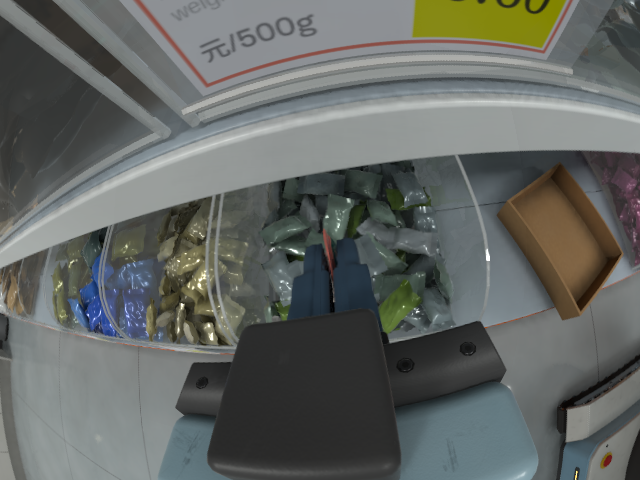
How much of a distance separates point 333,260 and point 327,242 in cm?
1.1

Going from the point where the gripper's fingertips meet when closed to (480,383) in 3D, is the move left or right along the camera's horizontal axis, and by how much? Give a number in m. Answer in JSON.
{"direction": "right", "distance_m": 0.031}

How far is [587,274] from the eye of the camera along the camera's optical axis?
0.874ft

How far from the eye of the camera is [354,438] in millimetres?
30

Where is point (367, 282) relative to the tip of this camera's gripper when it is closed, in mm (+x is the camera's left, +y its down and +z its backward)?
(-12, 6, 48)

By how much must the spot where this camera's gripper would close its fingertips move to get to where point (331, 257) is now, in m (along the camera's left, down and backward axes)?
(0.002, -0.003, 0.019)

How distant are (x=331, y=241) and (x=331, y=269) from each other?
0.070 feet

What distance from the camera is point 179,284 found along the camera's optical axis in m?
0.358

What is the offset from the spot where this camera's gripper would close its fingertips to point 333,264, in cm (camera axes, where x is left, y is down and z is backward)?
(0.1, 0.0, 2.0)

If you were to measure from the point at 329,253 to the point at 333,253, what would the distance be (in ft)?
0.037

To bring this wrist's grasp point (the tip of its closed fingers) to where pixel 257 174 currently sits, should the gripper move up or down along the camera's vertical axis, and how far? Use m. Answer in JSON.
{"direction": "up", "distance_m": 0.028}

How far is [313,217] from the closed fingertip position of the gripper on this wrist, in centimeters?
17.7

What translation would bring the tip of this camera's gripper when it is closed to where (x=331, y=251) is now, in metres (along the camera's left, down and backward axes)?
(0.002, -0.006, 0.017)

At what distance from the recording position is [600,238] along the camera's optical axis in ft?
0.875

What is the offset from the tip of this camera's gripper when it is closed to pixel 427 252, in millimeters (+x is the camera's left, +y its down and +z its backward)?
(-116, 2, -129)

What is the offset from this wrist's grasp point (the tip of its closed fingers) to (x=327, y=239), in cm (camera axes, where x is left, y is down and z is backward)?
(0.5, -1.3, 2.2)

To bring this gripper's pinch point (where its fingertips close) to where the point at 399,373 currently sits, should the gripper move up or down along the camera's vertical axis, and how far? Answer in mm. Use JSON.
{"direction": "down", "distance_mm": 22}

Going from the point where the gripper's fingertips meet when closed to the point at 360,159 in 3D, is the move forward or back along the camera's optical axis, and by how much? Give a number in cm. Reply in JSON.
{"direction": "back", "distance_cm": 10.0}

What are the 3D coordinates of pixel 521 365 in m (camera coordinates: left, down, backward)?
(-0.563, 0.350, -0.523)

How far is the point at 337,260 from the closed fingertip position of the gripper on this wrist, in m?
0.022
